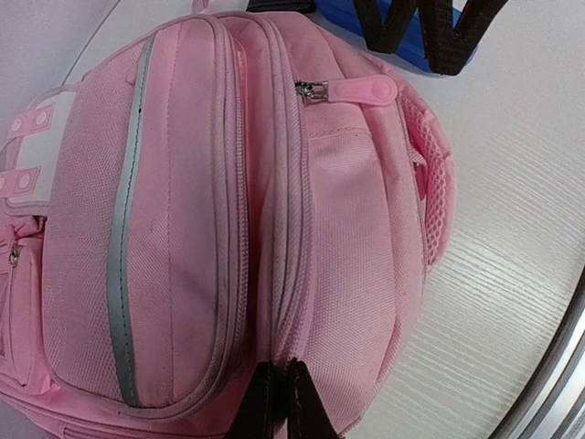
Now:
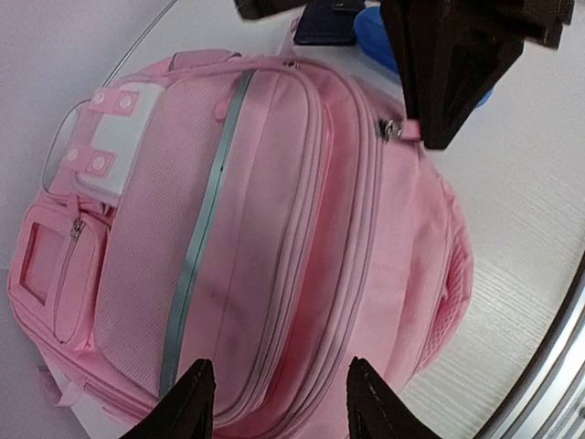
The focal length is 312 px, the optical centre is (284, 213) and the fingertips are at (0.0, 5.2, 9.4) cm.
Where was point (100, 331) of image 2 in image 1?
[53, 356]
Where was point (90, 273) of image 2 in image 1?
[31, 293]
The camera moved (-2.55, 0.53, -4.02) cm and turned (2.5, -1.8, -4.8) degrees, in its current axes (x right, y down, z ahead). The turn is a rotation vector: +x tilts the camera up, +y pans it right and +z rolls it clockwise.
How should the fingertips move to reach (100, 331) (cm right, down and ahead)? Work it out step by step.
In image 1: (53, 356)
Lens distortion: too large to triangulate
Depth ≈ 18.7 cm
Right of the camera ≈ -13.3 cm
Down from the camera ≈ 8.5 cm
From the fingertips = (right, down, depth) - fingertips = (-13.3, 8.5, 18.7) - (0.0, 5.2, 9.4) = (-13.3, 3.3, 9.3) cm
Between the fingers? no
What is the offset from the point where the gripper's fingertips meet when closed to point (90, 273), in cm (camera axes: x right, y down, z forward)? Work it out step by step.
In image 1: (31, 293)
Lens distortion: too large to triangulate
Depth ≈ 20.0 cm
Right of the camera ≈ -14.6 cm
Down from the camera ≈ 4.5 cm
From the fingertips = (right, down, depth) - fingertips = (-14.6, 4.5, 20.0) - (0.0, 5.2, 9.4) = (-14.6, -0.7, 10.6) cm
Between the fingers? no
